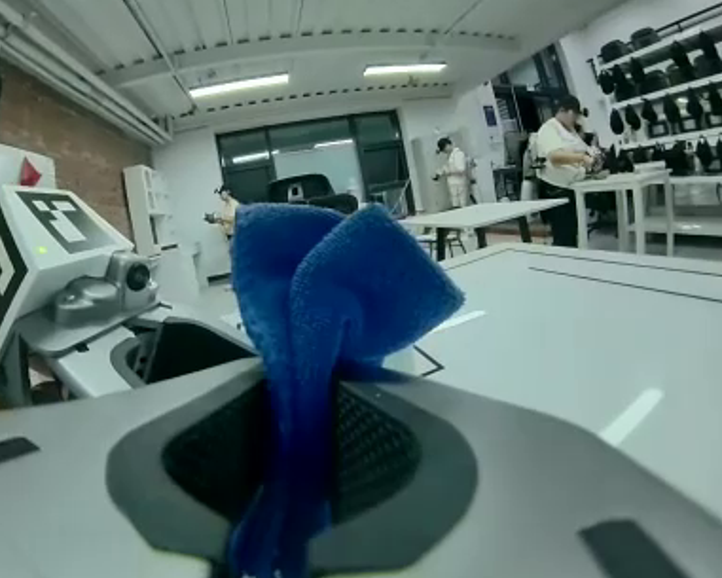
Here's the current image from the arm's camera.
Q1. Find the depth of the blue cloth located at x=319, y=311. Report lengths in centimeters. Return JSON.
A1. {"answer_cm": 9.6}

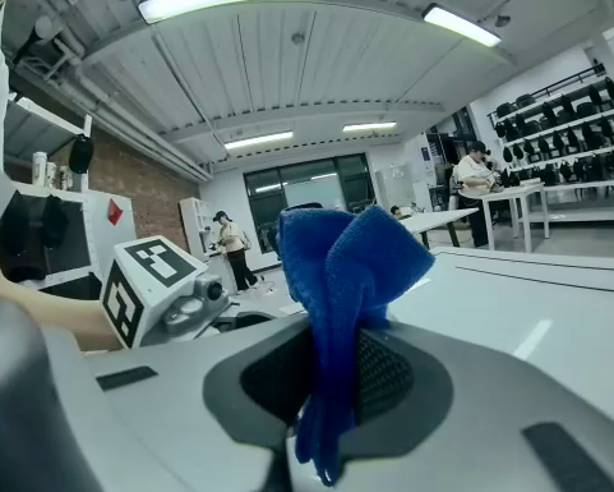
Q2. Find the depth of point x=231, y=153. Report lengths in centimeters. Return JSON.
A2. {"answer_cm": 385.7}

